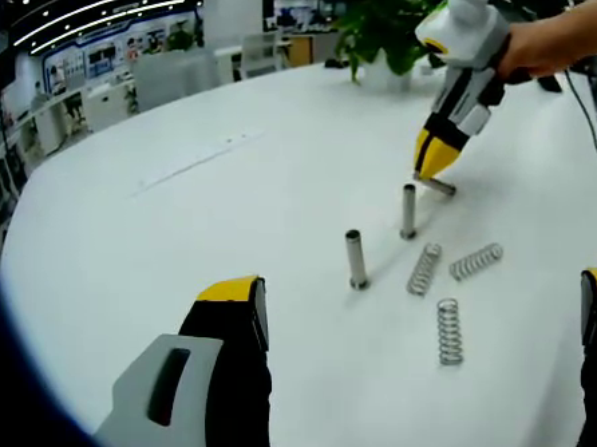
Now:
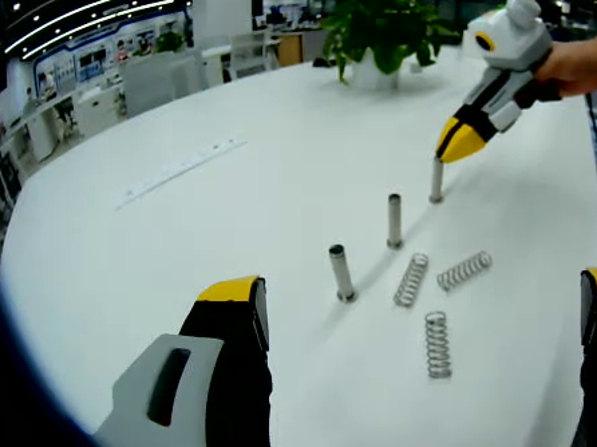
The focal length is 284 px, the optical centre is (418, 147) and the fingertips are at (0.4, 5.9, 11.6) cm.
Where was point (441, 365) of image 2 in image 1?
[452, 352]
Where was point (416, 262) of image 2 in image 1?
[429, 252]
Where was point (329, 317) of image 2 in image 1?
[342, 305]
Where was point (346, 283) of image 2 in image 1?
[359, 270]
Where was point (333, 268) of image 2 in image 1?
[348, 254]
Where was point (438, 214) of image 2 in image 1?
[449, 207]
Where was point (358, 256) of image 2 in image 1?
[371, 245]
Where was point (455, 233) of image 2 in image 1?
[467, 225]
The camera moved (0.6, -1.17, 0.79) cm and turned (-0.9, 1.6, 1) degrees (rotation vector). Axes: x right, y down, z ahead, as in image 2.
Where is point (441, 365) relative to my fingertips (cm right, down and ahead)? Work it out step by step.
Match in image 1: (452, 352)
Lens distortion: too large to triangulate
Depth ≈ 15.5 cm
Right of the camera ≈ 1.5 cm
Down from the camera ≈ 15.2 cm
Offset = (right, down, depth) - fingertips = (1.5, 15.2, 15.5) - (0.4, 5.9, 11.6) = (1.1, 9.3, 3.9) cm
Would the fingertips close on that exact spot? no
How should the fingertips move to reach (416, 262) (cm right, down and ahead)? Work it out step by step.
Match in image 1: (429, 252)
Lens distortion: too large to triangulate
Depth ≈ 24.0 cm
Right of the camera ≈ -0.2 cm
Down from the camera ≈ 10.3 cm
Offset = (right, down, depth) - fingertips = (-0.2, 10.3, 24.0) - (0.4, 5.9, 11.6) = (-0.6, 4.4, 12.4) cm
Would the fingertips close on that exact spot? no
